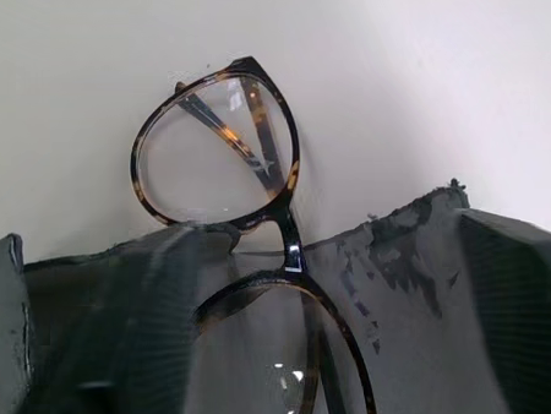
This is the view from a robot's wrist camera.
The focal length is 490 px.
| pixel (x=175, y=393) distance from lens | 3.0 in |
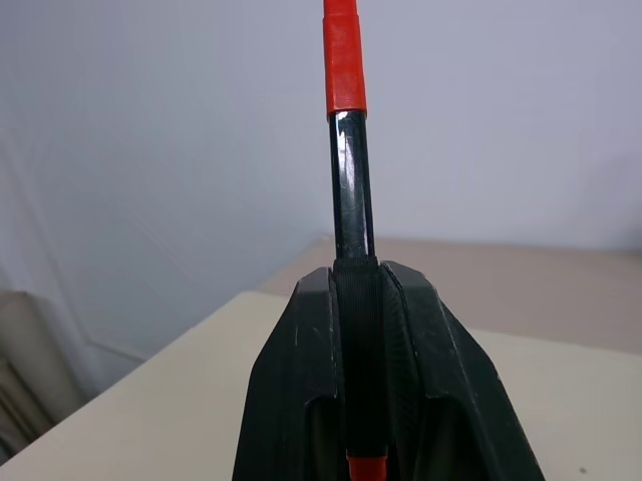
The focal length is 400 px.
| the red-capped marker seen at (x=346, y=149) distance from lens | 4.0 in |
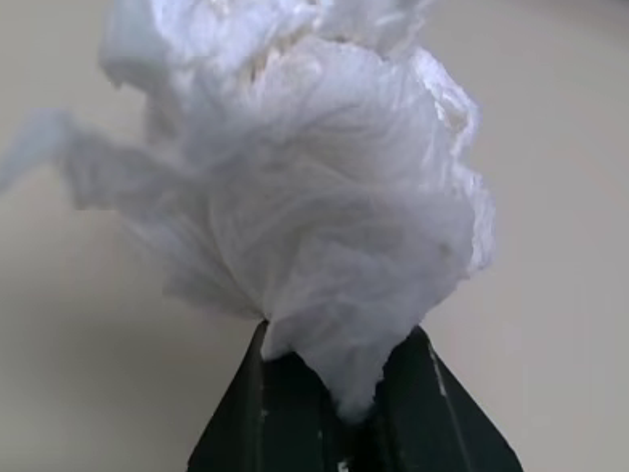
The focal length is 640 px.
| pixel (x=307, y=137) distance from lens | 2.8 in |
